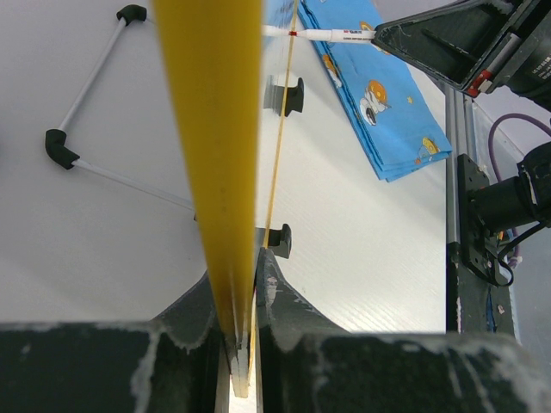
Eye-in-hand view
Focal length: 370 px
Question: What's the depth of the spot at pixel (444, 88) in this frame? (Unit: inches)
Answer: ~26.9 in

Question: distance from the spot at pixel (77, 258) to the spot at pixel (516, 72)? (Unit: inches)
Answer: ~13.7 in

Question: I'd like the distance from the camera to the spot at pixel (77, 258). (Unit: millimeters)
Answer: ~198 mm

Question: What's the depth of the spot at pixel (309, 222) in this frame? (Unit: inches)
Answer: ~12.9 in

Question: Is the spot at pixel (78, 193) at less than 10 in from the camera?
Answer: yes

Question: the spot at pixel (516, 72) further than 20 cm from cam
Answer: yes

